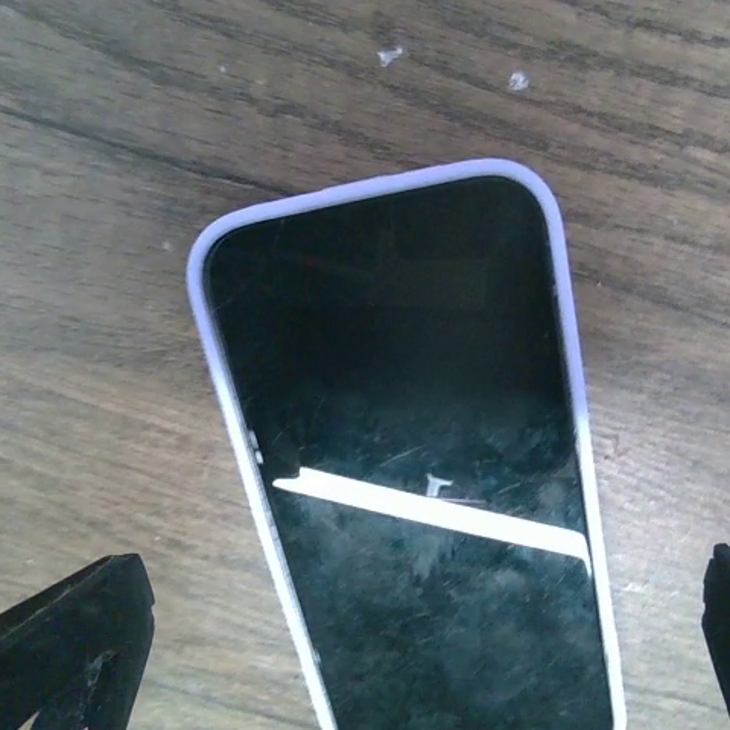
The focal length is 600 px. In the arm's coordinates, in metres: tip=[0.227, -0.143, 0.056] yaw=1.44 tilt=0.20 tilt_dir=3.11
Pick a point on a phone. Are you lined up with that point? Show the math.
Phone: at (403, 457)
Where the gripper would land: (429, 489)
Gap right in the picture ≈ -0.005 m
Gap up in the picture ≈ 0.007 m
Picture right, in the arm's axes = (cos(yaw), sin(yaw)) = (cos(1.44), sin(1.44)) = (0.130, 0.991)
Picture up, in the arm's axes = (-sin(yaw), cos(yaw)) = (-0.991, 0.130)
Move = gap right × picture right + gap up × picture up = -0.005 × (0.130, 0.991) + 0.007 × (-0.991, 0.130) = (-0.008, -0.004) m
New position = tip + move = (0.227, -0.143) + (-0.008, -0.004) = (0.219, -0.147) m
Distance to move = √((-0.008)² + (-0.004)²) = 0.009 m
Lined up (within 0.02 m)? 0.009 < 0.02, so yes
